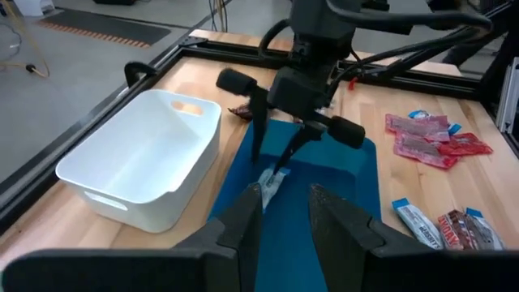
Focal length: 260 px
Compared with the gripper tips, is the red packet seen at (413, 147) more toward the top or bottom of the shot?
top
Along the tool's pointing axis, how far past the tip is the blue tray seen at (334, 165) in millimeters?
292
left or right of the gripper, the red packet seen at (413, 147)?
right
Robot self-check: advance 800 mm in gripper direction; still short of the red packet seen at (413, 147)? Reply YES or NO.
NO
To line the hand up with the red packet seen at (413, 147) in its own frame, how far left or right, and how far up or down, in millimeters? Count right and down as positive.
(260, 102)
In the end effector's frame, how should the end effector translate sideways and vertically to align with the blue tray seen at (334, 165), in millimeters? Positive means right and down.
(106, 115)
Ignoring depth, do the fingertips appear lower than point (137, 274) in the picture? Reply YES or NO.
NO
